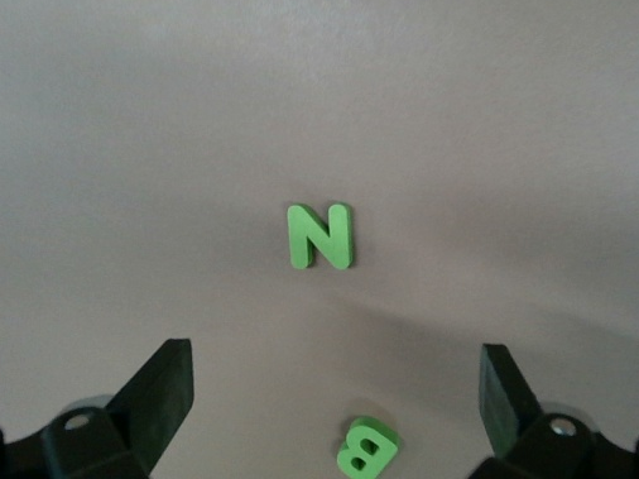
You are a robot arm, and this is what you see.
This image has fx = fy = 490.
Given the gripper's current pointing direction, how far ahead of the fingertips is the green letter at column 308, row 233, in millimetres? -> 77 millimetres forward.
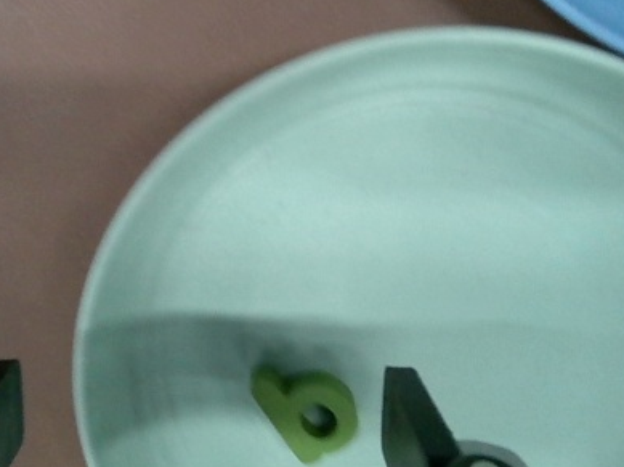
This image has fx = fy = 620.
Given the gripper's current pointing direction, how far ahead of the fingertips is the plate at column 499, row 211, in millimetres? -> 16 millimetres forward.
